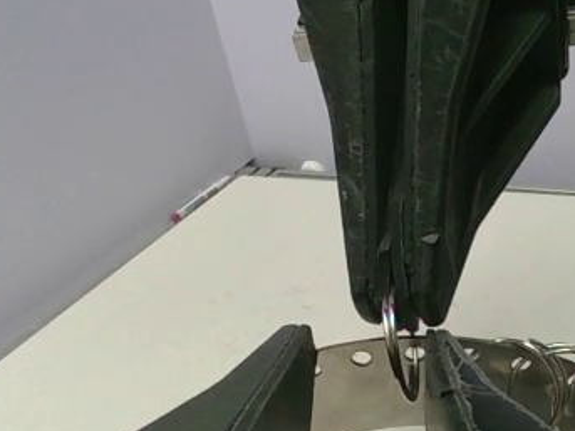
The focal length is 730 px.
The depth gap between the spot at 57,124 and the farther spot at 279,109 is 20.4 centimetres.
Seen from the camera, the spot at 456,170 lies at a depth of 13.9 centimetres.
The camera is separated from the spot at 289,346 by 12.7 centimetres.
As the crow flies, the spot at 456,170 to the spot at 289,346 is 4.7 centimetres.
As the crow flies, the spot at 279,109 to the spot at 24,131 is 36.5 centimetres.
From the lens, the spot at 24,131 is about 83.0 centimetres away.
From where the picture was taken, the spot at 399,285 is about 14.1 centimetres away.
